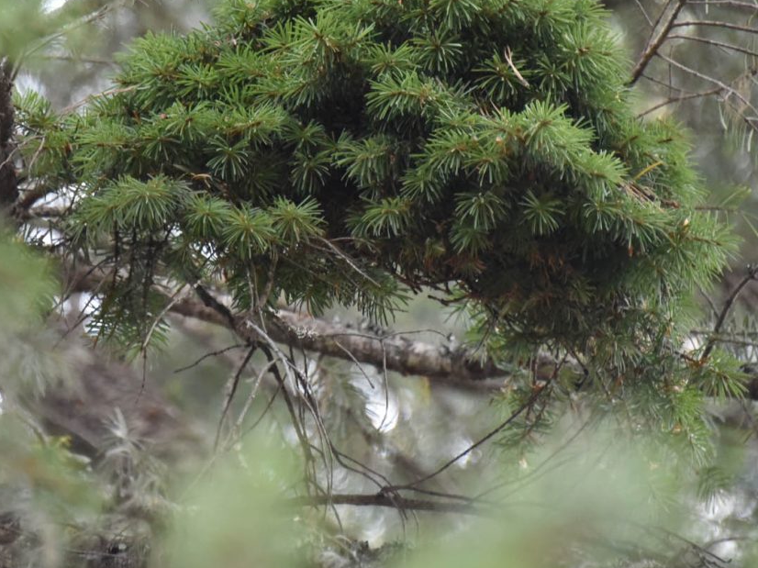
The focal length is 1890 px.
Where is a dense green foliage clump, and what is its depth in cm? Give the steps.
Pixel: (400, 151)
Edges: (84, 117), (699, 191)
Apparent size = √((699 - 84)² + (191 - 117)²) = 619 px
True size ≈ 42.0 cm
Depth = focal length × true size / apparent size = 1890 × 42.0 / 619 = 128.2 cm
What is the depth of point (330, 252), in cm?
128.2
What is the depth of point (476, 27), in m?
1.298
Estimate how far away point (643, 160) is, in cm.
130.0
